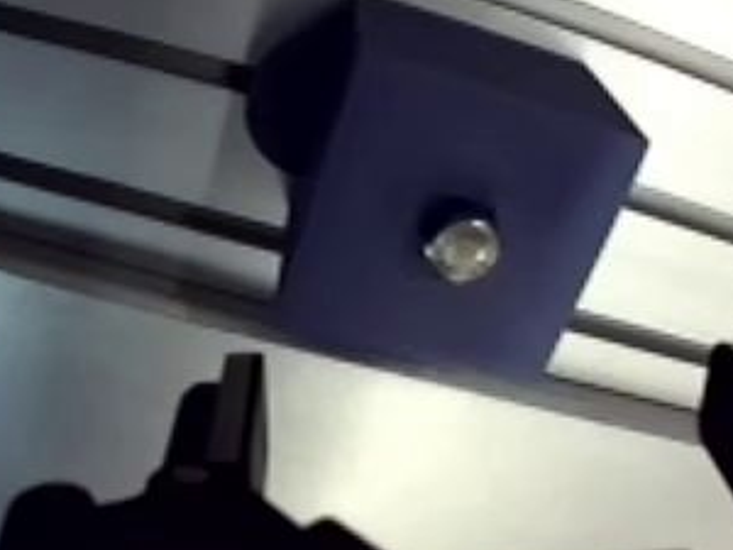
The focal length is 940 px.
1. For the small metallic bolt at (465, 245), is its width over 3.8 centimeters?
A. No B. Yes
A.
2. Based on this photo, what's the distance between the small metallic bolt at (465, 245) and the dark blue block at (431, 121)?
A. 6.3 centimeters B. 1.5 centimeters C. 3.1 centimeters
C.
